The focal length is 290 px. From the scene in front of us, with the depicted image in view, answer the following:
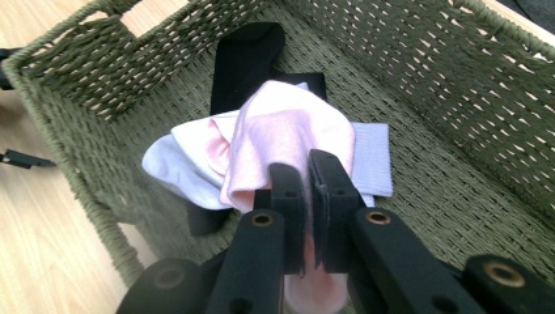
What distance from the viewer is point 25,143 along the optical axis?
12.83 inches

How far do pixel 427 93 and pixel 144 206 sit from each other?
0.859 ft

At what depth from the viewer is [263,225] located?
6.9 centimetres

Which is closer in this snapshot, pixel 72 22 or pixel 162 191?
pixel 72 22

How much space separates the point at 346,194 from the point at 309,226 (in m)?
0.020

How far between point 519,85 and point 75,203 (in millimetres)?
397

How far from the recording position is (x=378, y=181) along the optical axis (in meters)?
0.246

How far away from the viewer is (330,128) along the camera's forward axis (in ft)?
0.470

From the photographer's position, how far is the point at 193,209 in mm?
259

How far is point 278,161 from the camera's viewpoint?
107 mm

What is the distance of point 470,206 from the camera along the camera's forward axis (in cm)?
24.3

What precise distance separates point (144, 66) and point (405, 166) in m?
0.271

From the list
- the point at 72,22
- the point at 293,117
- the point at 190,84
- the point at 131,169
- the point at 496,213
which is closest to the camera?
the point at 293,117

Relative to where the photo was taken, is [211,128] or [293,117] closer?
[293,117]

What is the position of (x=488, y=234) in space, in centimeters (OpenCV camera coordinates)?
(17.7, 6.5, 23.5)

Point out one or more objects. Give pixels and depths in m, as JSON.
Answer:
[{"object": "pink sock", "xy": [288, 131], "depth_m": 0.124}, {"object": "black sock", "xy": [245, 59], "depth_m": 0.298}, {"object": "woven green basket", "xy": [460, 98], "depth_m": 0.225}, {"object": "pale lavender sock", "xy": [372, 157], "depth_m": 0.254}]

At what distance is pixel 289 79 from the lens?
0.289 meters

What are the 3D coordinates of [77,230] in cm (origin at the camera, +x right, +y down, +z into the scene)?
(-20.2, 7.6, 28.7)
